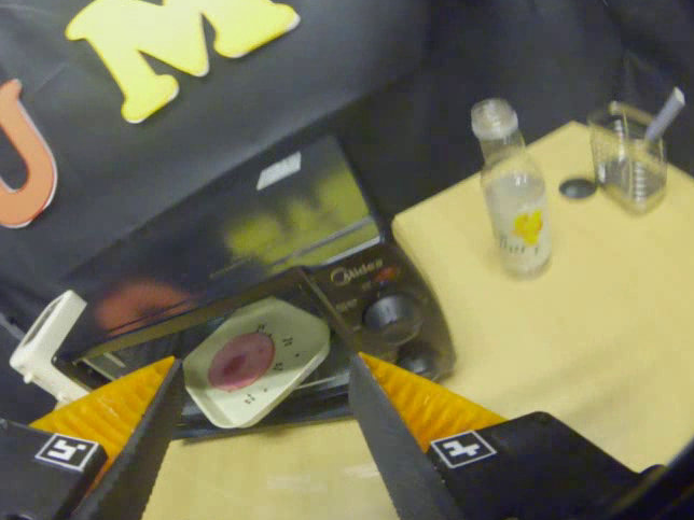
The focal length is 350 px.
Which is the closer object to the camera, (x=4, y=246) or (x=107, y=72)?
(x=107, y=72)

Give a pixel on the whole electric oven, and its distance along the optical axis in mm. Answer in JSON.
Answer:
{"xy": [259, 286], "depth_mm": 195}

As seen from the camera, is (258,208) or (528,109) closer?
(258,208)

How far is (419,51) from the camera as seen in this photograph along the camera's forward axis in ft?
1.538

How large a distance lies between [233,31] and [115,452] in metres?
0.599

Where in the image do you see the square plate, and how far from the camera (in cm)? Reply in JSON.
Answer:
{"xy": [255, 361], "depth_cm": 31.6}

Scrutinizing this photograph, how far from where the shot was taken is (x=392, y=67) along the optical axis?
18.97 inches

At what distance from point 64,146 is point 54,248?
0.283 m

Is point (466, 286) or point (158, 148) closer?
point (466, 286)

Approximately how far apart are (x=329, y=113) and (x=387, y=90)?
4.30 inches

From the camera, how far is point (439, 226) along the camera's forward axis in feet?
1.581

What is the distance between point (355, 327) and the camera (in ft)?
0.709

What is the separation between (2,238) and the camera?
519mm

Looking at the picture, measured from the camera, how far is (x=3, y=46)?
278 millimetres

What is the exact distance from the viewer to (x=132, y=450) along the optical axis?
6.8 centimetres

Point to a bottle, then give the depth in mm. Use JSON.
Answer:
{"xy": [514, 200], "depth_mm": 280}

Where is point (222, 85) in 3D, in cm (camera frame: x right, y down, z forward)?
(-18.6, -32.0, 46.2)

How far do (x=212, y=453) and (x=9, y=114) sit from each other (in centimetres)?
76.8

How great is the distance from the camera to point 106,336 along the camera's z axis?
23.1cm

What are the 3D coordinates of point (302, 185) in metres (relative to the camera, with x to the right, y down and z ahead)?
(-0.037, -0.073, 0.290)
